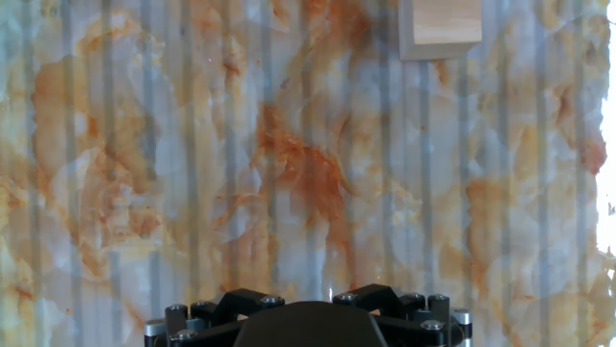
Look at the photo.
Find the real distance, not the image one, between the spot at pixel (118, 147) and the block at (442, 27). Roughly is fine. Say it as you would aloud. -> Thirty-three centimetres
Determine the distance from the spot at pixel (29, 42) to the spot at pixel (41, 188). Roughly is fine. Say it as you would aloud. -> Fifteen centimetres
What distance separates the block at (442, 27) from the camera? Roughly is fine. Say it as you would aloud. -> Thirty-nine centimetres
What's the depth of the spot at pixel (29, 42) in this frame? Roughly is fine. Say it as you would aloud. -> Forty-four centimetres
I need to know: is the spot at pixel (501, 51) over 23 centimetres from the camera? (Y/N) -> Y
